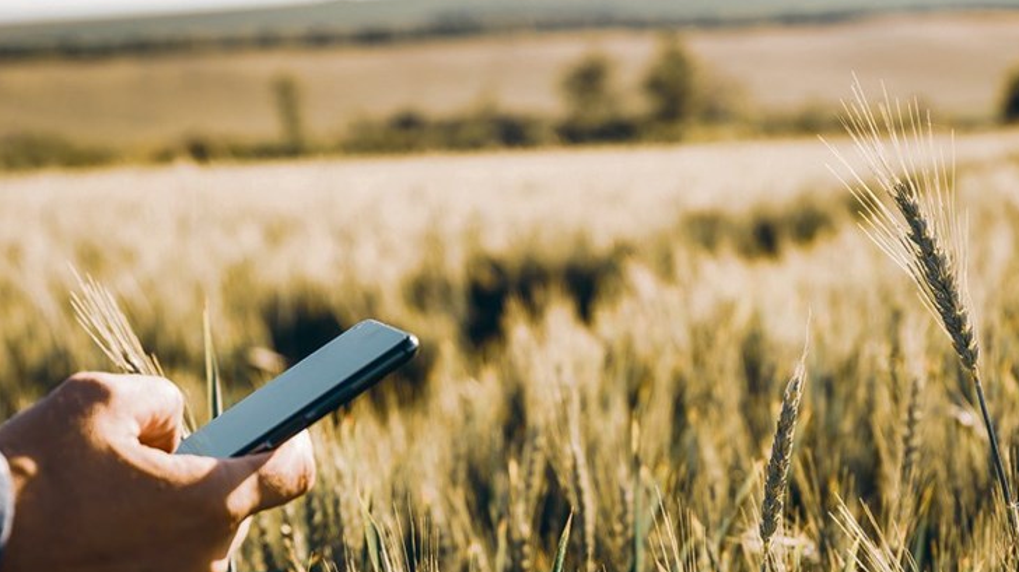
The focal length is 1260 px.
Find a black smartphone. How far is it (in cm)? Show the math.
Location: (304, 390)
Opposite edges: (178, 452), (410, 334)
Apparent size = √((410 − 178)² + (452 − 334)²) = 260 px
True size ≈ 11.2 cm
Distance = focal length × true size ÷ apparent size = 1260 × 11.2 ÷ 260 = 54.3 cm
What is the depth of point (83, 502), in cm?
47.2
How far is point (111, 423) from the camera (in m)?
0.484
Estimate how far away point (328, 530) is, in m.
0.710
